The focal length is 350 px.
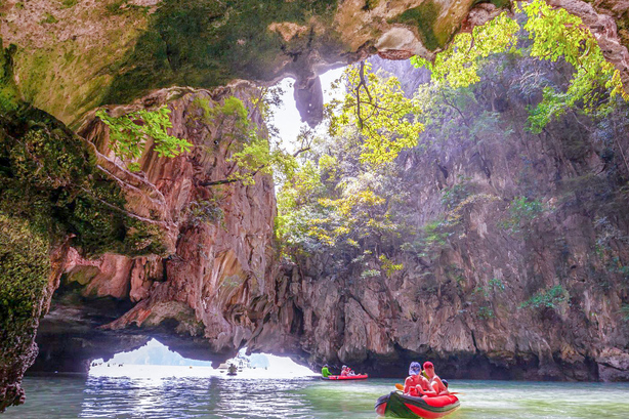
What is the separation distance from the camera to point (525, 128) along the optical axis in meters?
18.9

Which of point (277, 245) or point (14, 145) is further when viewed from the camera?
point (277, 245)

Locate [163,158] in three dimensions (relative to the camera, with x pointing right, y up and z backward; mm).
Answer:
(-4109, 1375, -10276)

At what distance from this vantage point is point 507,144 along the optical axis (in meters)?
19.5

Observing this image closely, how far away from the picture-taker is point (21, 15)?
115 inches

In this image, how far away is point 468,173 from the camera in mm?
20005

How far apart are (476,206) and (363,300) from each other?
8.52 metres

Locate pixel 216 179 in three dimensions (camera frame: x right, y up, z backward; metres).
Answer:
(-3.28, 0.97, -12.51)

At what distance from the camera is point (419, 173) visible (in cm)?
2257

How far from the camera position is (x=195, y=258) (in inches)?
453

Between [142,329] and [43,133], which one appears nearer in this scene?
[43,133]

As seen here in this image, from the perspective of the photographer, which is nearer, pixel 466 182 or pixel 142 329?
pixel 142 329

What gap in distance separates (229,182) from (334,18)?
915 cm

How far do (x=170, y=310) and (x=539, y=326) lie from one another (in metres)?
16.9

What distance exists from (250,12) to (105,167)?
250 centimetres

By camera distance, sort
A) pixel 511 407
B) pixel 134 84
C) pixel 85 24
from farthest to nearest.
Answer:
1. pixel 511 407
2. pixel 134 84
3. pixel 85 24

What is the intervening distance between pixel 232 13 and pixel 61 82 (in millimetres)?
1660

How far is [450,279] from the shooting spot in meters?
19.2

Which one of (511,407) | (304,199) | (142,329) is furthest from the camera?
(304,199)

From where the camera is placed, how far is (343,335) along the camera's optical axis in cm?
2104

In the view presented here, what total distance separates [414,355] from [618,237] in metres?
12.1

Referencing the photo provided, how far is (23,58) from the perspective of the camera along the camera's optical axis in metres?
3.14

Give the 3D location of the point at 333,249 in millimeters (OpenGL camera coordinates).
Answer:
(1214, -2482, -21554)
